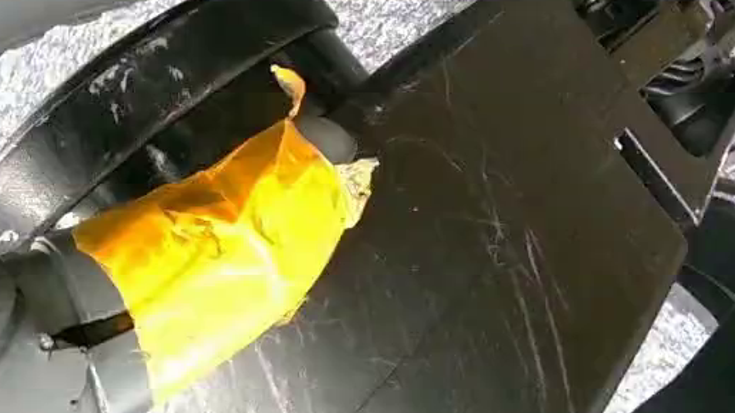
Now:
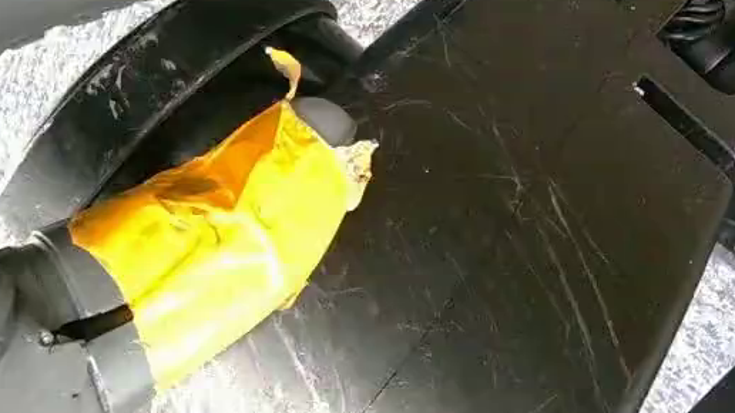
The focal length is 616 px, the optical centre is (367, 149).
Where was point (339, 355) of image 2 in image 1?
[313, 382]
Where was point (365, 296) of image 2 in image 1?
[343, 328]
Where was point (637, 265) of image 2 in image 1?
[595, 318]
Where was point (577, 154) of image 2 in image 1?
[555, 205]
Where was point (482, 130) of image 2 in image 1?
[471, 173]
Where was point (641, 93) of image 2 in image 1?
[620, 148]
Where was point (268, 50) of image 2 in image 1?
[273, 68]
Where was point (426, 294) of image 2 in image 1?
[401, 329]
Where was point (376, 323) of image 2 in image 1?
[351, 355]
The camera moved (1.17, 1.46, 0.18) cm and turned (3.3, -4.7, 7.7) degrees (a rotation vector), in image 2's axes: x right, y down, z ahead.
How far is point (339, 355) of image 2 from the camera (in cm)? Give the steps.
Match in image 1: (313, 382)
Lens distortion: small
Without the rotation = (313, 382) rotated by (-3.3, 4.7, -7.7) degrees = (398, 425)
Disparity in y = 425 − 355 = 70 px
Pixels from centre = 425 − 149 = 276 px
Depth = (focal length × move down − pixels from centre × move ahead) / disparity = (616 × 1.46 − 276 × 0.18) / 70 = (899.36 − 49.68) / 70 = 849.68 / 70 = 12.1 cm
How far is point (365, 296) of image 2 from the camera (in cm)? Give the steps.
Match in image 1: (343, 328)
Lens distortion: small
Without the rotation = (343, 328) rotated by (-3.3, 4.7, -7.7) degrees = (421, 366)
Disparity in y = 366 − 296 = 70 px
Pixels from centre = 366 − 149 = 217 px
Depth = (focal length × move down − pixels from centre × move ahead) / disparity = (616 × 1.46 − 217 × 0.18) / 70 = (899.36 − 39.06) / 70 = 860.3 / 70 = 12.3 cm
